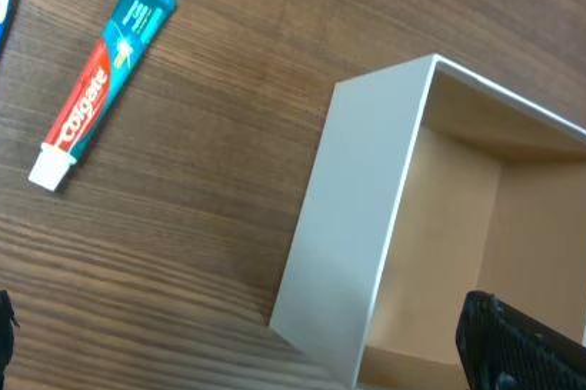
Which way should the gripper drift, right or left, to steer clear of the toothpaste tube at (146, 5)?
right
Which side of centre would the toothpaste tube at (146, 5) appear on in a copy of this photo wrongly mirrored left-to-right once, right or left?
right
